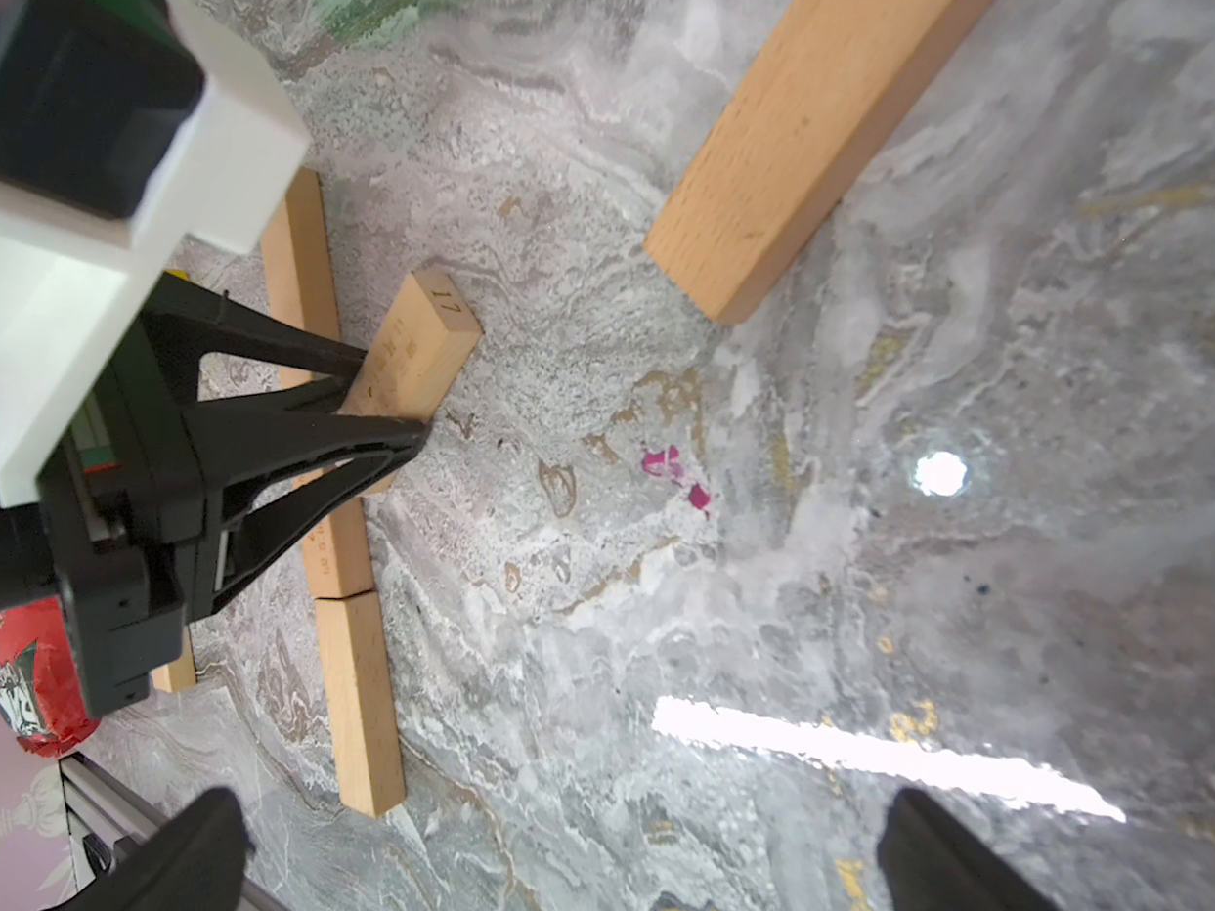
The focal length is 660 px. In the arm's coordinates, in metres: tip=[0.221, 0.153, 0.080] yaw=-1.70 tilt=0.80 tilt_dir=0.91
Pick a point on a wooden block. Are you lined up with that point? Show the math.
Wooden block: at (362, 702)
Going straight down, the gripper lands at: (768, 673)
Error right in the image ≈ -0.148 m
Error up in the image ≈ -0.048 m
Image right, in the arm's axes = (cos(yaw), sin(yaw)) = (cos(-1.70), sin(-1.70)) = (-0.129, -0.992)
Image up, in the arm's axes = (-sin(yaw), cos(yaw)) = (0.992, -0.129)
Move = error right × image right + error up × image up = -0.148 × (-0.129, -0.992) + (-0.048) × (0.992, -0.129) = (-0.029, 0.153) m
New position = tip + move = (0.221, 0.153) + (-0.029, 0.153) = (0.192, 0.306) m
Length of the move = √((-0.029)² + 0.153²) = 0.156 m
Lined up (within 0.02 m)? 0.156 ≥ 0.02, so no
